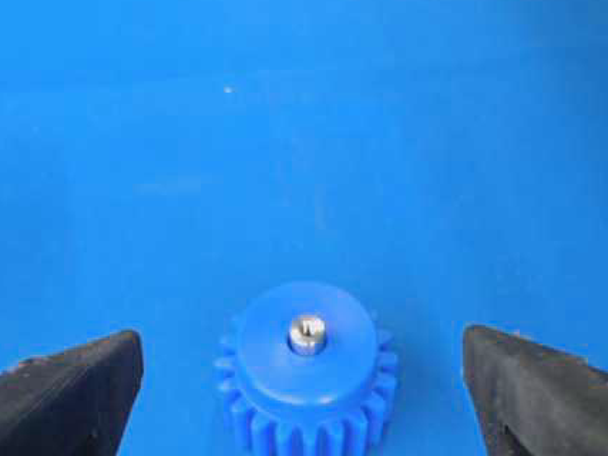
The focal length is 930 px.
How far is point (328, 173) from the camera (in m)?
0.41
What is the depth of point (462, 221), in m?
0.39
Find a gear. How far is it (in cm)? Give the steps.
Location: (306, 368)
Edges: (240, 316), (369, 445)
Size in pixels = √((369 - 240)² + (445 - 316)²) = 182 px
Physical size ≈ 6.5 cm
Distance = focal length × physical size / size in pixels = 930 × 6.5 / 182 = 33.2 cm
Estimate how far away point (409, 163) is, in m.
0.41
